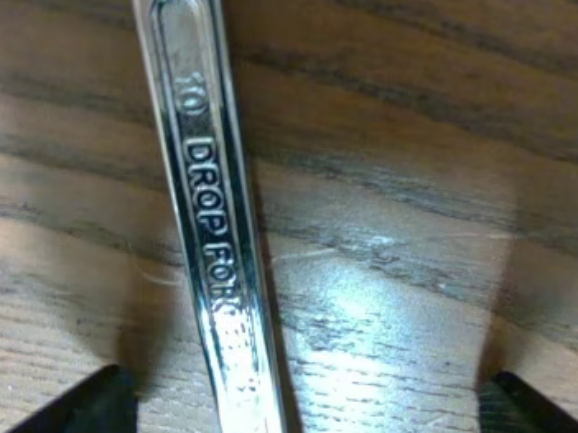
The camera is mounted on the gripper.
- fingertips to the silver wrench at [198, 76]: 5.9 cm
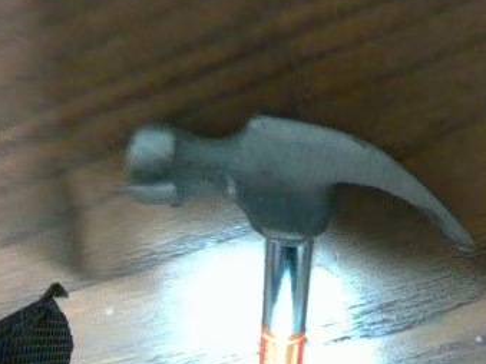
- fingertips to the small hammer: 3.5 cm
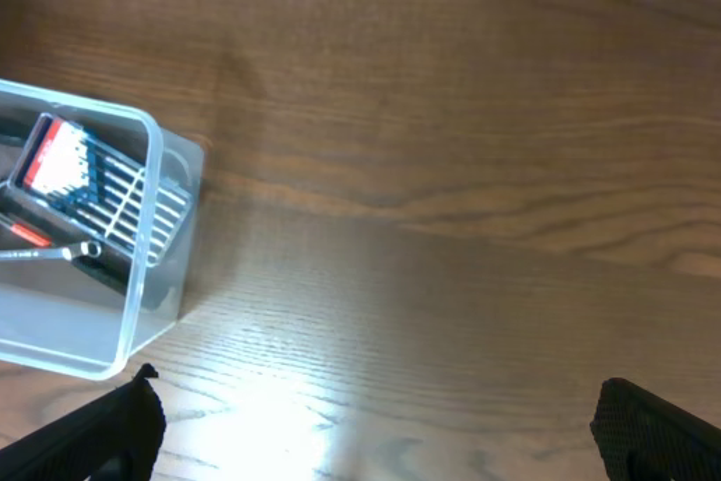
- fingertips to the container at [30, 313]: 44.6 cm
